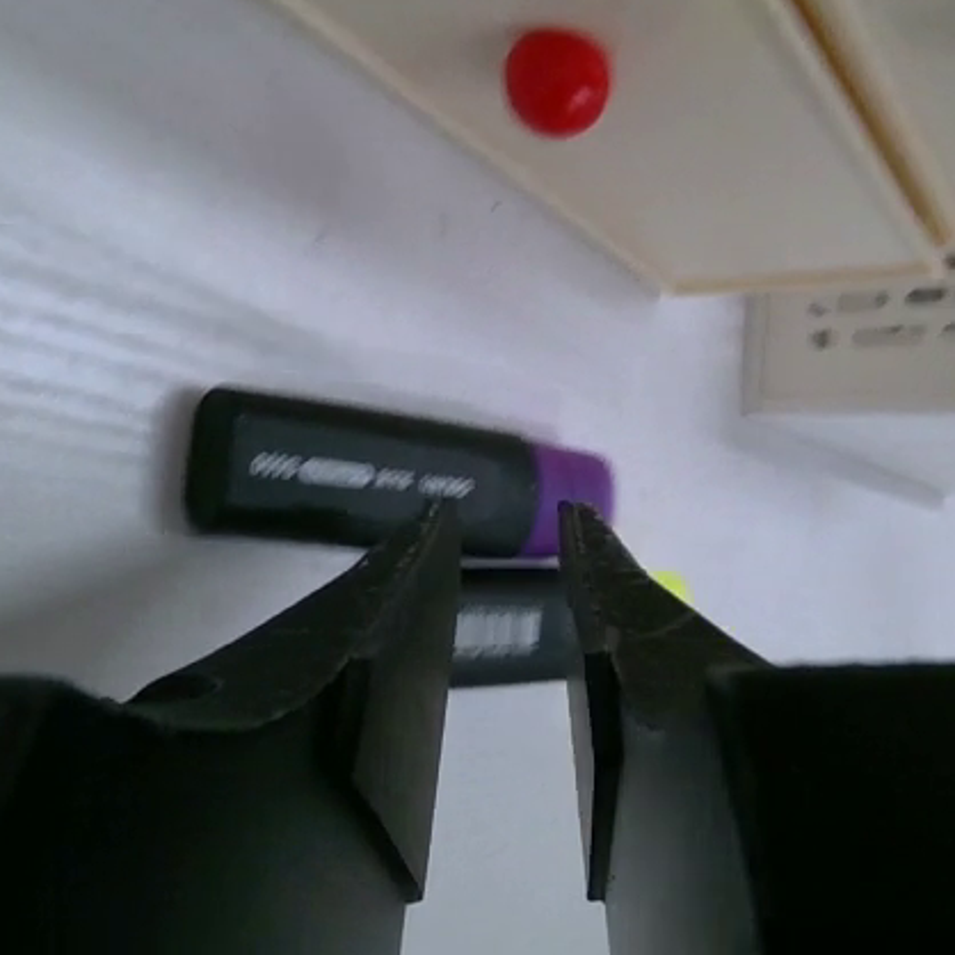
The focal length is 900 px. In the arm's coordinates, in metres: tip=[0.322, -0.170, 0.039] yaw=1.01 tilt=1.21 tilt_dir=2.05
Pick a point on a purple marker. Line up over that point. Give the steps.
Purple marker: pixel (298, 469)
Where the gripper would land: (354, 510)
Offset right in the image ≈ -0.022 m
Offset up in the image ≈ 0.009 m
Image right, in the arm's axes = (cos(yaw), sin(yaw)) = (cos(1.01), sin(1.01)) = (0.532, 0.847)
Image up, in the arm's axes = (-sin(yaw), cos(yaw)) = (-0.847, 0.532)
Move = offset right * image right + offset up * image up = -0.022 * (0.532, 0.847) + 0.009 * (-0.847, 0.532) = (-0.019, -0.014) m
Target = tip + move = (0.322, -0.170) + (-0.019, -0.014) = (0.303, -0.184) m
Distance to move = sqrt((-0.019)^2 + (-0.014)^2) = 0.024 m
Lined up already (within 0.02 m)? 0.024 >= 0.02, so no
